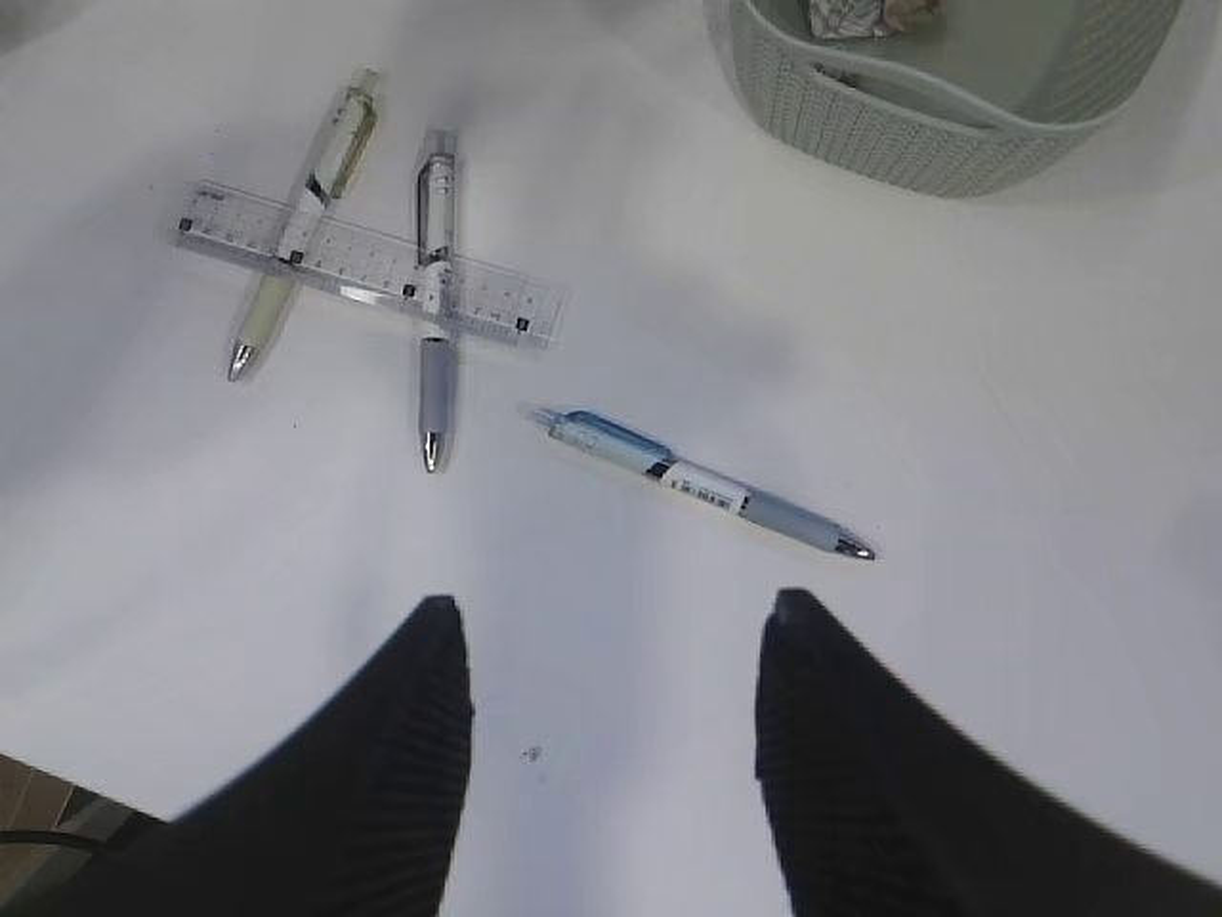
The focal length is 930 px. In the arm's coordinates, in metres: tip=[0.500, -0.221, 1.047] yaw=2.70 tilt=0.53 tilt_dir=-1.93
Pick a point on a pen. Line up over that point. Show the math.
Pen: at (587, 430)
Spot straight below the gripper: (626, 549)
Error right in the picture ≈ -0.015 m
Error up in the picture ≈ 0.048 m
Picture right, in the arm's axes = (cos(yaw), sin(yaw)) = (cos(2.70), sin(2.70)) = (-0.904, 0.427)
Picture up, in the arm's axes = (-sin(yaw), cos(yaw)) = (-0.427, -0.904)
Move = error right × picture right + error up × picture up = -0.015 × (-0.904, 0.427) + 0.048 × (-0.427, -0.904) = (-0.007, -0.050) m
Goal = tip + move = (0.500, -0.221) + (-0.007, -0.050) = (0.493, -0.271) m
Distance to move = √((-0.007)² + (-0.050)²) = 0.050 m
Lined up to begin with (within 0.02 m)? 0.050 ≥ 0.02, so no
